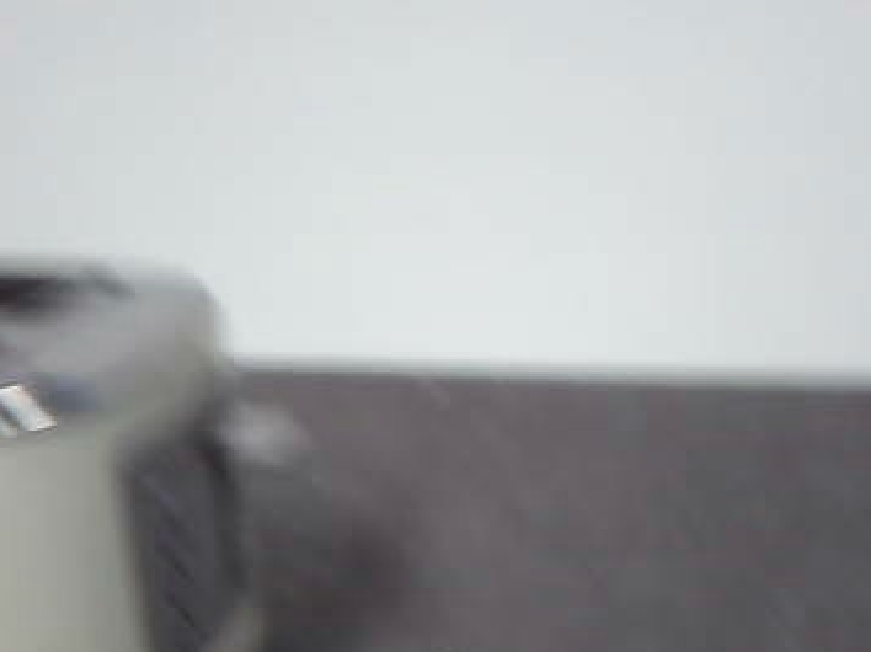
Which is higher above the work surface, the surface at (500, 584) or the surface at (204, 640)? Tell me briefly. The surface at (204, 640) is higher.
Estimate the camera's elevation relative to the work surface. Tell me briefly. The camera is at 297 mm.
